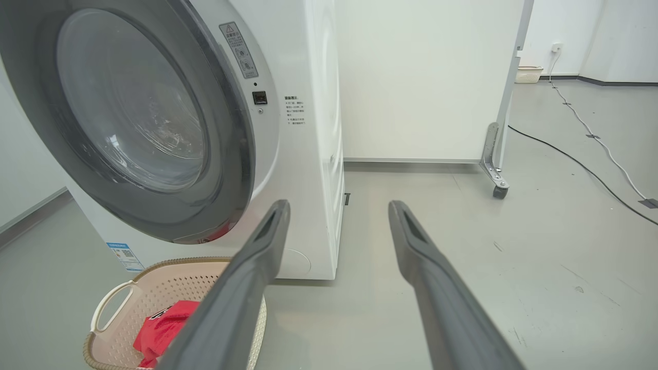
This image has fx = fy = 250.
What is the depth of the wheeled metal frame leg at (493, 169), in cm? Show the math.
Actual size ≈ 25.0 cm
Edge pixels: (487, 132), (498, 198)
Size in the image = sqrt((498 - 487)^2 + (198 - 132)^2) = 67 px
Depth = focal length * actual size / size in the image = 250 * 25.0 / 67 = 93.3 cm
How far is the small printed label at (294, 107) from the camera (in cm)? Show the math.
Actual size ≈ 4.4 cm
Edge pixels: (292, 95), (297, 124)
Size in the image = sqrt((297 - 292)^2 + (124 - 95)^2) = 29 px
Depth = focal length * actual size / size in the image = 250 * 4.4 / 29 = 37.9 cm
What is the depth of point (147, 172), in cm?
49.6
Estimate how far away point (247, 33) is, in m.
0.351
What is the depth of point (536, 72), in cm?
245.6
